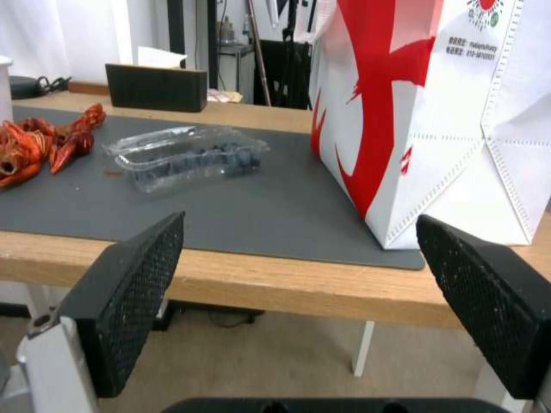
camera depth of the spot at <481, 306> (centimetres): 8.4
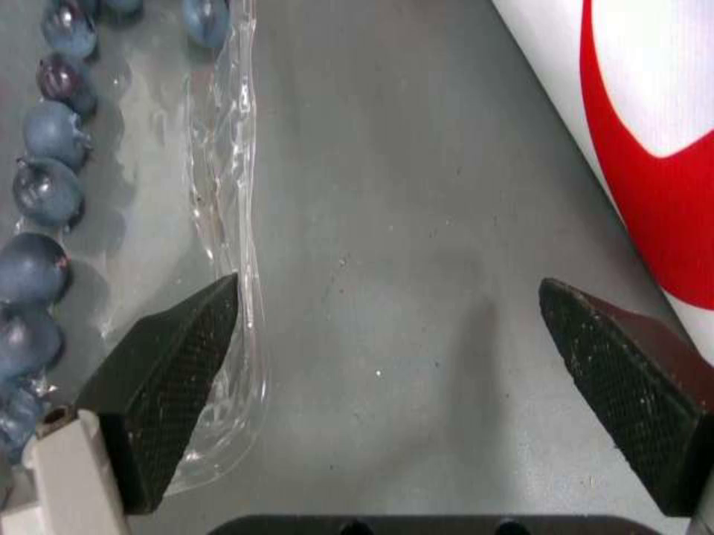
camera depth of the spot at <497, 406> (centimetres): 13.3
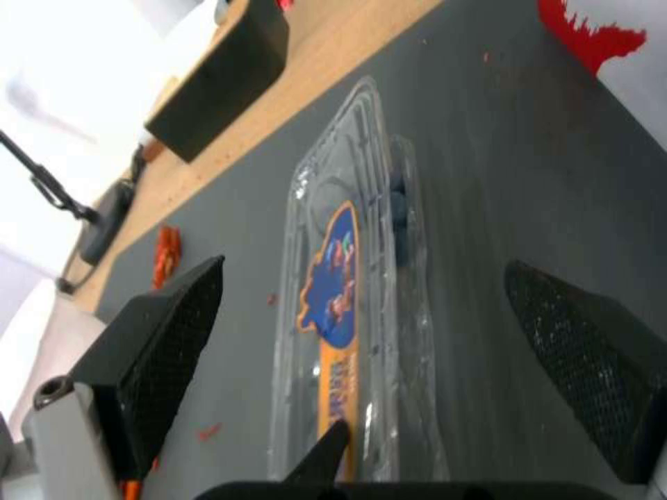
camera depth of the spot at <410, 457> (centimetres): 18.3
